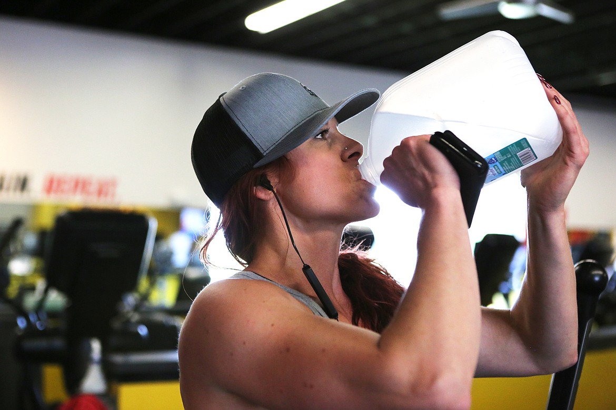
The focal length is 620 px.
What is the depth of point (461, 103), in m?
1.104
